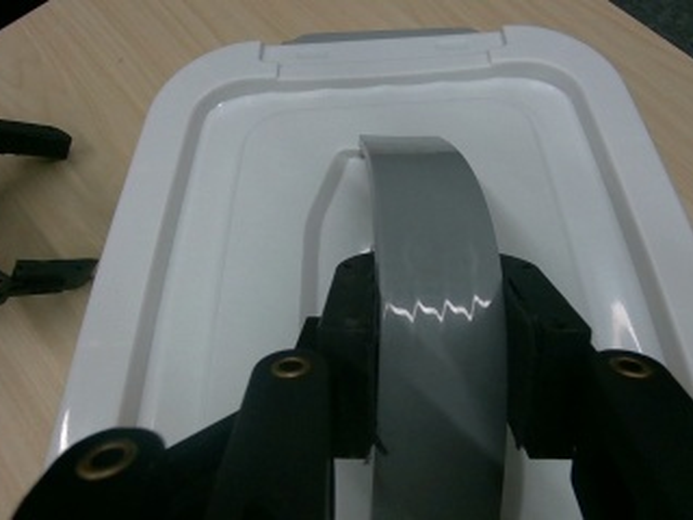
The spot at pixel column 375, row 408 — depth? 3.0 inches.
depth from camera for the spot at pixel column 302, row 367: 2.8 inches.
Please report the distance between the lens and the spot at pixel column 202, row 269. 5.9 inches.
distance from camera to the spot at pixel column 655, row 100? 11.9 inches.
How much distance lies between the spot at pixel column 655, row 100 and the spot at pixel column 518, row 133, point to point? 8.6 inches.
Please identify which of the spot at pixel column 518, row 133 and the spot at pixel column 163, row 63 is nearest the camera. The spot at pixel column 518, row 133.
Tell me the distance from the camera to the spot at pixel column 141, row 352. 5.2 inches.
